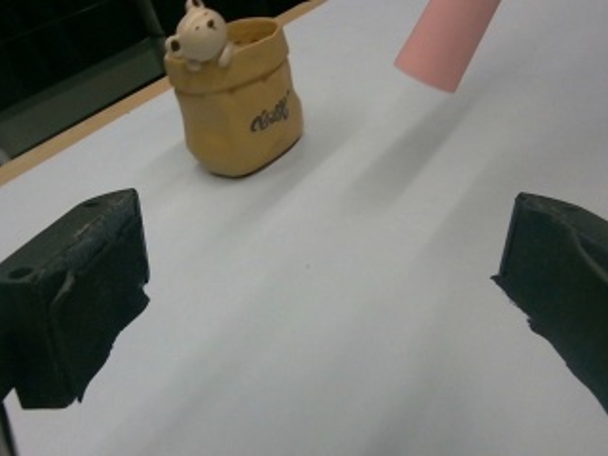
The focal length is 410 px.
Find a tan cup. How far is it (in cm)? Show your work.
Pixel: (236, 99)
Endpoints: (182, 114), (292, 83)
Size in the image = √((292 - 182)² + (114 - 83)²) = 114 px
Physical size ≈ 7.3 cm
Depth = focal length × physical size / size in the image = 410 × 7.3 / 114 = 26.3 cm
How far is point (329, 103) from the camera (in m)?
0.333
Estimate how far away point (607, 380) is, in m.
0.071
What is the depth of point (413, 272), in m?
0.190
